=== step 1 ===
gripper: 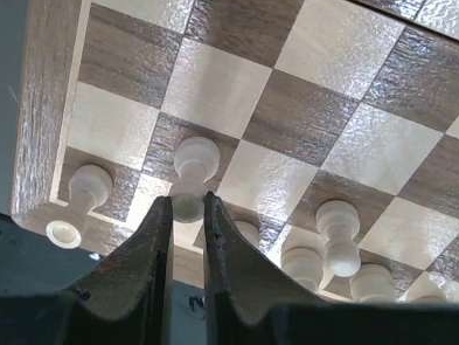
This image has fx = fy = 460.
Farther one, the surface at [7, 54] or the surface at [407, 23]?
surface at [7, 54]
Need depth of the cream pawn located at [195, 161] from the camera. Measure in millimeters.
166
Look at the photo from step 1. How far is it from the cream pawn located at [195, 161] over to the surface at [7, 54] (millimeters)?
92
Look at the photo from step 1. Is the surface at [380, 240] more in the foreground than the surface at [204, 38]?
Nope.
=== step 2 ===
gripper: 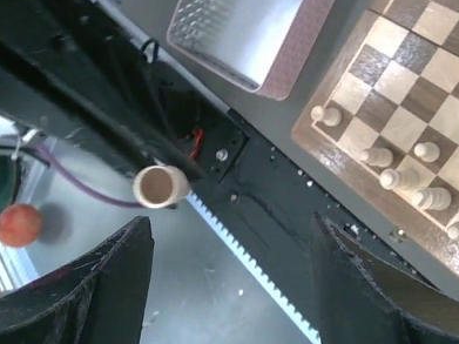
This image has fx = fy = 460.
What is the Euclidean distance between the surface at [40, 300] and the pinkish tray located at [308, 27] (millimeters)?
432
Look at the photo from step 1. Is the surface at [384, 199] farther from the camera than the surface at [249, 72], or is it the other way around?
surface at [384, 199]
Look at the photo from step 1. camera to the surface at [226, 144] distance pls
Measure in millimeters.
166
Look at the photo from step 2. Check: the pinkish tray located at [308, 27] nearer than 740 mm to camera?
Yep.
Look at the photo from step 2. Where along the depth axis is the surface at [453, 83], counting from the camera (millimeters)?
365
